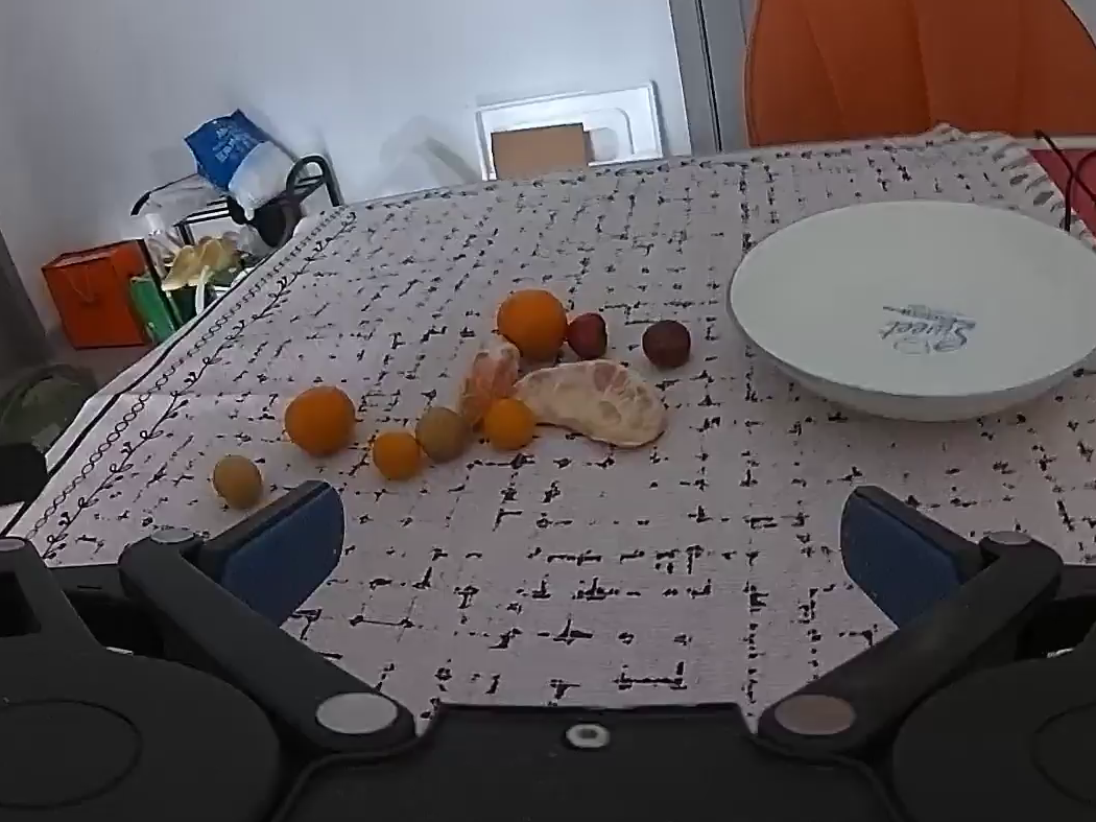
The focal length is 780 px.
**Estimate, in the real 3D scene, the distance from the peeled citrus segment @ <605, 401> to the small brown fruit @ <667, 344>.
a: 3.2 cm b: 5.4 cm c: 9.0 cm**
b

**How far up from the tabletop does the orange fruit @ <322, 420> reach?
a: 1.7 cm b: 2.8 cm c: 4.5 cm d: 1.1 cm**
b

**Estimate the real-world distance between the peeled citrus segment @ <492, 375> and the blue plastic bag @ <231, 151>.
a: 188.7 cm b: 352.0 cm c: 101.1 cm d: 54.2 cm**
a

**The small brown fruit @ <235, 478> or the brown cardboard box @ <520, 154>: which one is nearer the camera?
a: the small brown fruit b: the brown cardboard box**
a

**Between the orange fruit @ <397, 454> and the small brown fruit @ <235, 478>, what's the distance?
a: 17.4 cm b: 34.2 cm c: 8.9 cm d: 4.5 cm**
c

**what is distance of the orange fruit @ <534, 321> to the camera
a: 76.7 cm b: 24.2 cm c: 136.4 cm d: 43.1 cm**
d

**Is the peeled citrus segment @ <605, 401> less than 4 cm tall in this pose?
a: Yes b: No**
a

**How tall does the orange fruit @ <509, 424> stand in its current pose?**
1.9 cm.

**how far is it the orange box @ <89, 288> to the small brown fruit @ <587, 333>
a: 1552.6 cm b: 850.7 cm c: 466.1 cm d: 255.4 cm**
d

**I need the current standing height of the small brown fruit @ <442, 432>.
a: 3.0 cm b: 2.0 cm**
b

